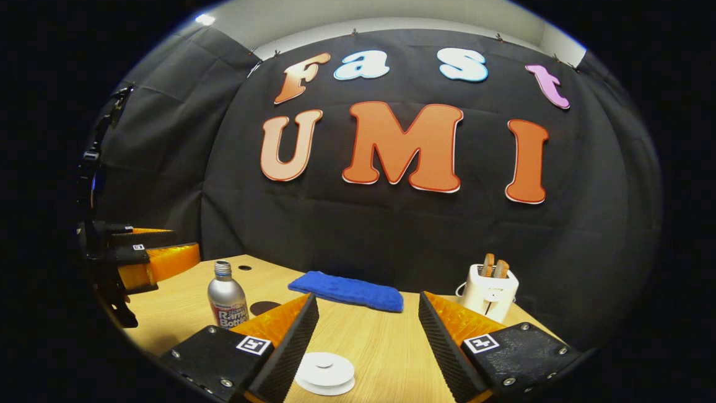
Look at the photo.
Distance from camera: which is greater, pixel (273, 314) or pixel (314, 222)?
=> Pixel (314, 222).
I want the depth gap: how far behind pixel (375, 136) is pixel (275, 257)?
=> 15.1 cm.
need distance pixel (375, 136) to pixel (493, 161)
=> 37.3 cm.
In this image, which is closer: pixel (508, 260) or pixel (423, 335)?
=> Pixel (423, 335).
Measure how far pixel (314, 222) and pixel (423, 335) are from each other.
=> 52.7 cm.
